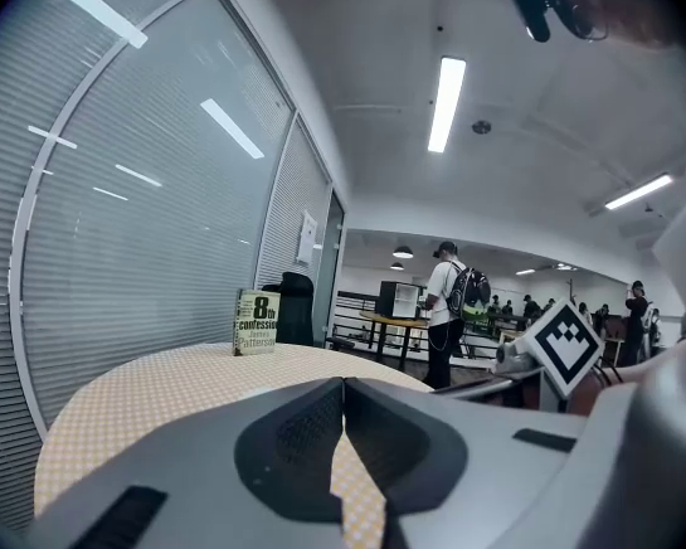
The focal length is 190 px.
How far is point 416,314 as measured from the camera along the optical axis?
244.2 cm

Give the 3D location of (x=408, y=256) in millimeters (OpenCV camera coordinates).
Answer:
(1507, -429, 4268)

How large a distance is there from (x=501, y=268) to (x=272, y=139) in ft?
17.70

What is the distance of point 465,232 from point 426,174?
3.986 feet

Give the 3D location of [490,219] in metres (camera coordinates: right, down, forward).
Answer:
(2.543, -0.976, 2.797)

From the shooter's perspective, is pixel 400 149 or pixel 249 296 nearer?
pixel 249 296

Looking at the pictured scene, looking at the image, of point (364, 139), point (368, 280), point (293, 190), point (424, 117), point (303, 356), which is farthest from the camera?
point (368, 280)

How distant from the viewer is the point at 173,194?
0.56 metres

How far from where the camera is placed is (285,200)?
1.36 metres

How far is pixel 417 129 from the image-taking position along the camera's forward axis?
225.0 cm

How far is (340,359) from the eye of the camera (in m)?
0.78

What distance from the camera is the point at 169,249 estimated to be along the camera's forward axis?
0.58 metres

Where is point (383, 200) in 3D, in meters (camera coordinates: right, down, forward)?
(0.702, -1.287, 3.189)

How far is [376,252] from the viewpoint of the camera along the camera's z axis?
4529mm

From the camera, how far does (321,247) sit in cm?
225.7

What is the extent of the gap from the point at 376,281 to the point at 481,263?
8.855 ft

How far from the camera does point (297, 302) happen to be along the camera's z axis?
141.8cm

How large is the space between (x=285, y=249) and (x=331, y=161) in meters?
1.44

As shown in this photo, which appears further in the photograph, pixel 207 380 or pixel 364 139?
pixel 364 139

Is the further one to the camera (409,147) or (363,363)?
(409,147)

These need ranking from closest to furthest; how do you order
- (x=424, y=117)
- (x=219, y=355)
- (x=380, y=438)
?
(x=380, y=438) → (x=219, y=355) → (x=424, y=117)

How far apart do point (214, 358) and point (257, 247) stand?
746mm

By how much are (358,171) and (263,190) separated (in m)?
2.71
